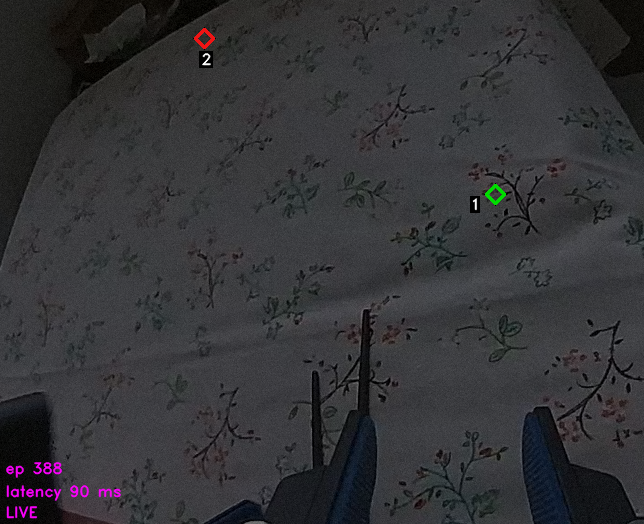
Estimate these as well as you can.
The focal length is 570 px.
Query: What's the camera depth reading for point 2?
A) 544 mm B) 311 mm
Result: A
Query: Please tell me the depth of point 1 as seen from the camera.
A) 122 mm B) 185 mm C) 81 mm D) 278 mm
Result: D
